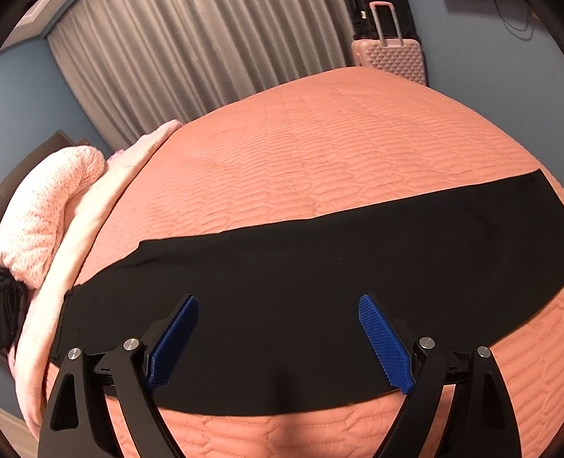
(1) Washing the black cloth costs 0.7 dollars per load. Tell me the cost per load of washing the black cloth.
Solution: Washing the black cloth costs 0.7 dollars per load.
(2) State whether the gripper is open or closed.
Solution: The gripper is open.
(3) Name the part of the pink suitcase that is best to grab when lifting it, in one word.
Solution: Handle
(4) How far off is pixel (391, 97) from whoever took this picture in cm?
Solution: 50.6 cm
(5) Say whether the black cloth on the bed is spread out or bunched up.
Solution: The black cloth is spread out flat.
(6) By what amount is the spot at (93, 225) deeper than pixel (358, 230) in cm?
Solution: 29.4 cm
